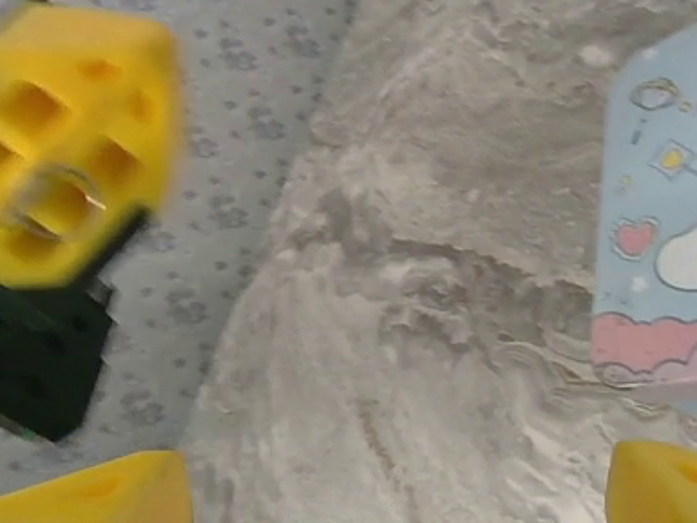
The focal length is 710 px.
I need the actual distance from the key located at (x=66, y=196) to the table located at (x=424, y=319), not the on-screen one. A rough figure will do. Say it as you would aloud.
thirty-four centimetres
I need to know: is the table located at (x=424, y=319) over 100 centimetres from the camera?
no
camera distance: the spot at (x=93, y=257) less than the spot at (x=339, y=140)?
yes
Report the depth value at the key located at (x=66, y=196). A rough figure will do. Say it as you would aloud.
twelve centimetres
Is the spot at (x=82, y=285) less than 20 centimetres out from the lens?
yes
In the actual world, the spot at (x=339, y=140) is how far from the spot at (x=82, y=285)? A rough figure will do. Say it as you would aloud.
fifty-seven centimetres
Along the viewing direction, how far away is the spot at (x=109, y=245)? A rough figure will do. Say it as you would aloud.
thirteen centimetres
